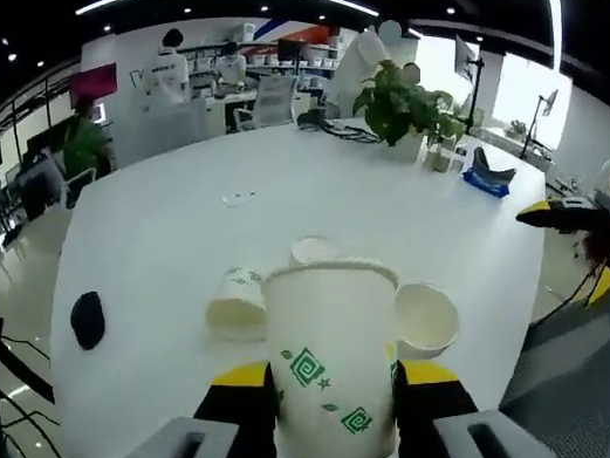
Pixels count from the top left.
How far back from the lens is the held cup at (329, 364)? [inches] Digits only. 3.0
What's the z-distance of point (303, 436) from the camera? [inches] Digits only. 2.7
How far are point (322, 89) and the held cup at (329, 364) from each other? [inches] Digits only. 238.5
Need depth of point (365, 451) from the camera. [inches] Digits only. 2.4
Roughly how far is point (429, 303) from point (386, 441) in the actual scene? [inches] Digits only. 6.4
